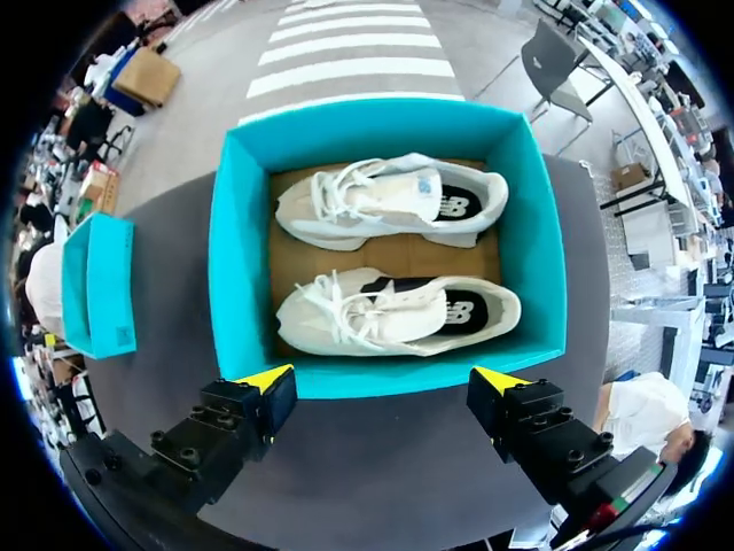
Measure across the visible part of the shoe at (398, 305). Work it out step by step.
True size ≈ 8.2 cm
Opposite edges: (398, 279), (398, 354)
Size in pixels = 354 - 279 = 75 px
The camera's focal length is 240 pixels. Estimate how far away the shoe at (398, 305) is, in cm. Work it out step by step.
Depth = focal length · true size / size in pixels = 240 · 8.2 / 75 = 26.2 cm
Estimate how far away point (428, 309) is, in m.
0.230
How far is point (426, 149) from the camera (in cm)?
31.6
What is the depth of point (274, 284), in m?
0.332
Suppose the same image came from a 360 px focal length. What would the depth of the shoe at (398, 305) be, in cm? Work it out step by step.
Depth = focal length · true size / size in pixels = 360 · 8.2 / 75 = 39.4 cm
